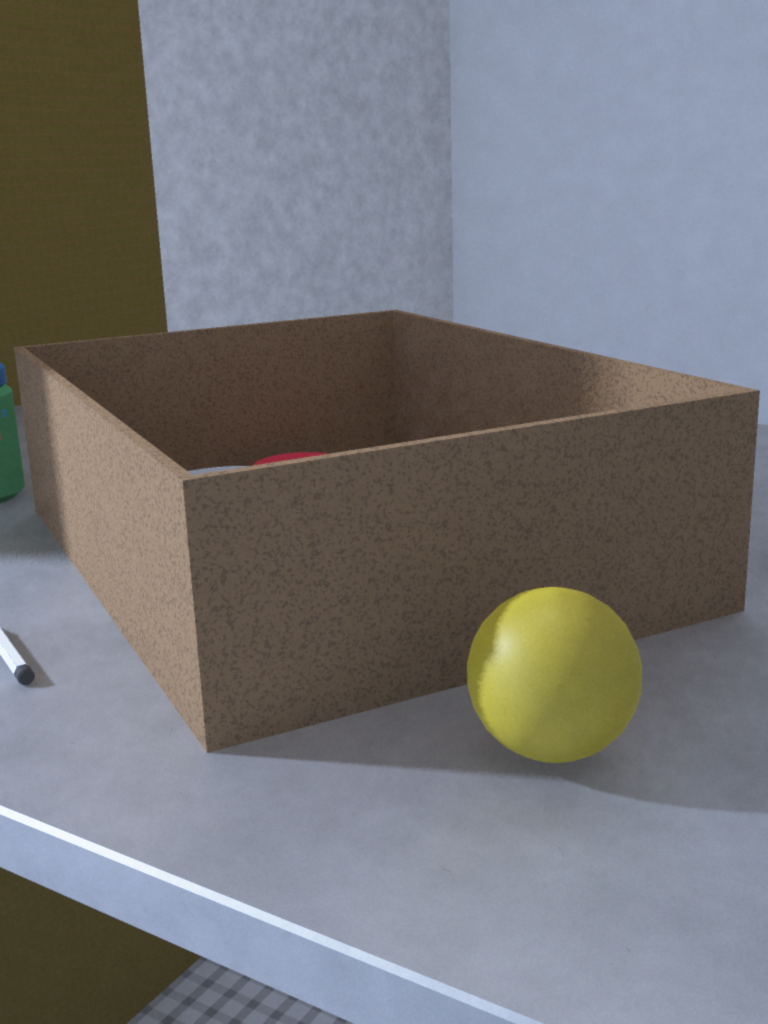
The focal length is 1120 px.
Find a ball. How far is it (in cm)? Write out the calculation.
Pixel: (554, 674)
Opposite edges: (554, 587), (554, 762)
Apparent size = 762 - 587 = 175 px
Actual size ~ 6.8 cm
Distance from the camera = focal length * actual size / apparent size = 1120 * 6.8 / 175 = 43.5 cm
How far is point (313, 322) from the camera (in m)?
0.869
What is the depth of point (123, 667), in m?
0.556
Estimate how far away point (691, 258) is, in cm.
435.1
